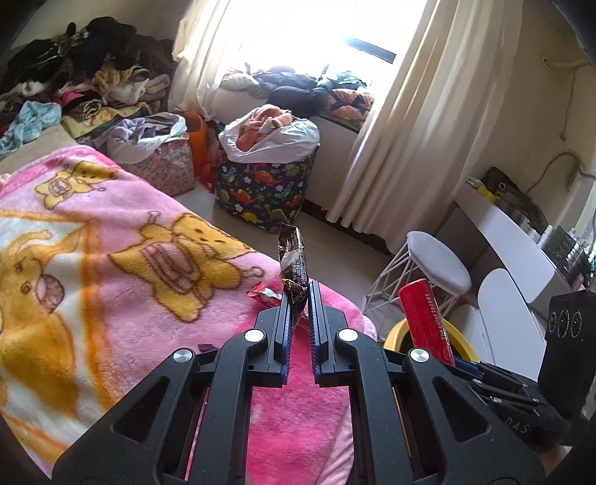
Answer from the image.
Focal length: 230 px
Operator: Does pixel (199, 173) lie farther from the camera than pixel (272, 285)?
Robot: yes
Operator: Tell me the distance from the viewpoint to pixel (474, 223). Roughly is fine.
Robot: 0.87 m
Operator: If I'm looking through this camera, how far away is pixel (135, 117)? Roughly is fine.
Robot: 1.06 m
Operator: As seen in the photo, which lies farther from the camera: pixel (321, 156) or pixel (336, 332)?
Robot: pixel (321, 156)
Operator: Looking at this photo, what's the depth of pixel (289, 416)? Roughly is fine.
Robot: 0.19 m
